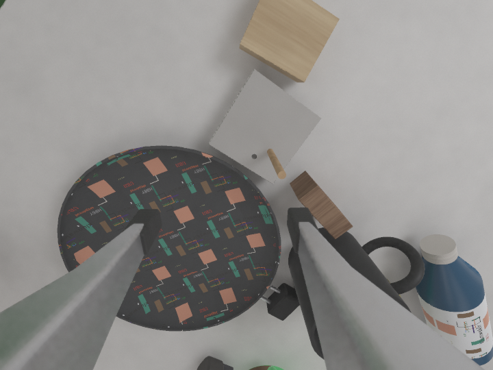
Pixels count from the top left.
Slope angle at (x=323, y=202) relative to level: 0 deg
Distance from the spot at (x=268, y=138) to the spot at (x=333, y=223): 97 millimeters
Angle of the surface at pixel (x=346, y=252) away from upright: 0 deg
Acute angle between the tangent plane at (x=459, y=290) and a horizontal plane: 29 deg
